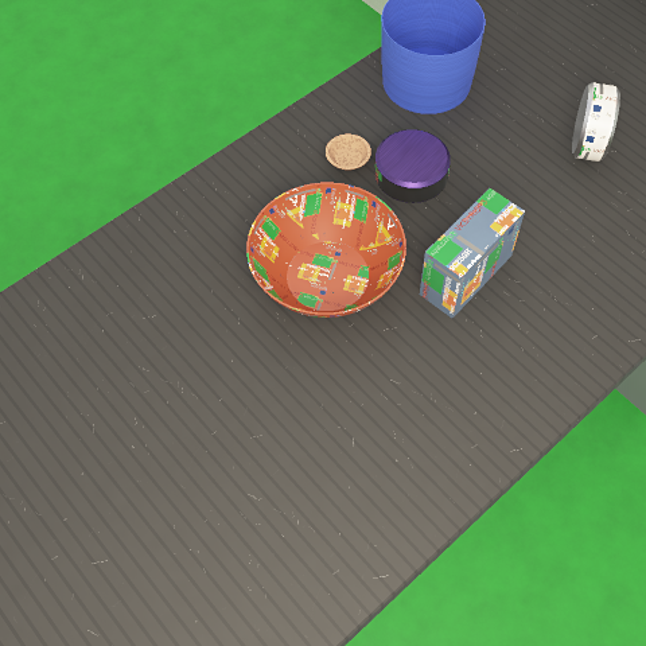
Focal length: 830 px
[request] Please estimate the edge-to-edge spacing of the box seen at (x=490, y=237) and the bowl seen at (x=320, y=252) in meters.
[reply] 0.02m
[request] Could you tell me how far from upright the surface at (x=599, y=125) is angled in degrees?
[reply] 42 deg
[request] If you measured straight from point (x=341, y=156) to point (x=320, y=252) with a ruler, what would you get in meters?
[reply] 0.14m
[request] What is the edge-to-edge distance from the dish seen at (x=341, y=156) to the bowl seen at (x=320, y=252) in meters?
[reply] 0.07m
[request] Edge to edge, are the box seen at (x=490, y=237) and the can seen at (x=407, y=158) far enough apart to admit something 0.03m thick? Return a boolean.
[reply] true
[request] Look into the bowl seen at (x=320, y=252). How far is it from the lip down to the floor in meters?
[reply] 0.06m
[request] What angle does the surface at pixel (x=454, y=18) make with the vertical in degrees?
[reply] 2 deg
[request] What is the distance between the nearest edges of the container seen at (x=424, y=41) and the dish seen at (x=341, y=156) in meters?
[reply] 0.08m
